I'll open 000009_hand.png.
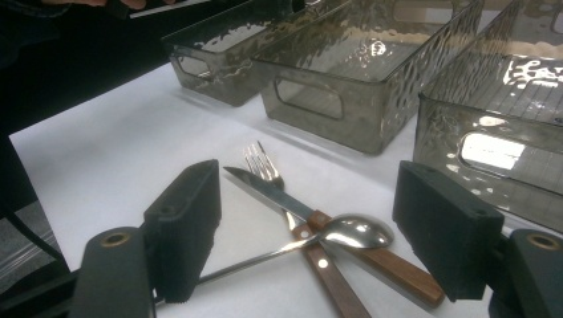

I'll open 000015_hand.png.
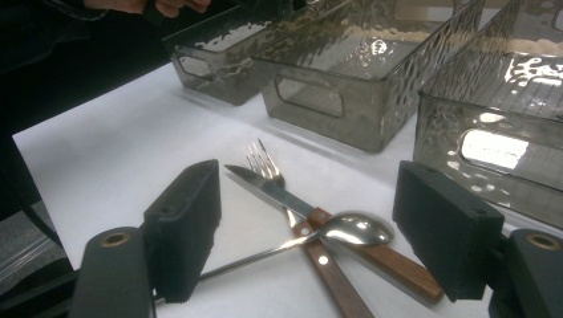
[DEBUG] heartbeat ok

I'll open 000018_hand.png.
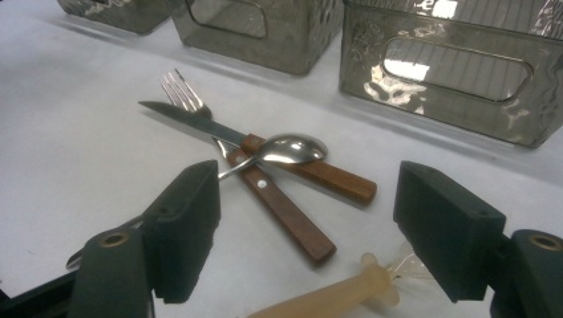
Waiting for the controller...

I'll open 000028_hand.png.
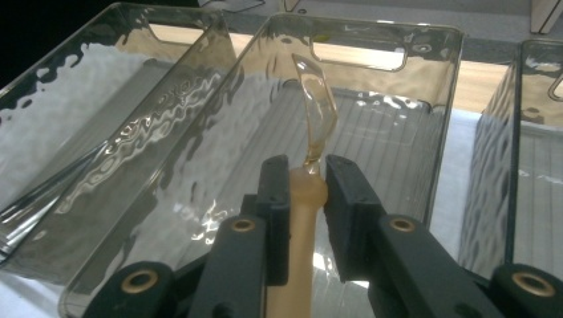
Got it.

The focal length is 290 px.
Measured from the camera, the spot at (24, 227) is 253 millimetres away.
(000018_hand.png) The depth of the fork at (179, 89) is 267 millimetres.
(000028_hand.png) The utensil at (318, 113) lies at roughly 100 millimetres from the camera.
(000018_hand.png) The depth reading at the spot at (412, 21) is 174 millimetres.
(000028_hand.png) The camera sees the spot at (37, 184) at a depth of 285 millimetres.
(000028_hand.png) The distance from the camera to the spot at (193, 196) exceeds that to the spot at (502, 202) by 77 millimetres.
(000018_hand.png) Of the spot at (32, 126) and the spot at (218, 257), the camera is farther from the spot at (32, 126).
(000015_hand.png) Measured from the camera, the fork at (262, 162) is 291 millimetres away.
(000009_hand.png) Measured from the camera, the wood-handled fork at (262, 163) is 289 millimetres away.
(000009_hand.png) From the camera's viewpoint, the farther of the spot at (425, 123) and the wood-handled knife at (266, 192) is the wood-handled knife at (266, 192).
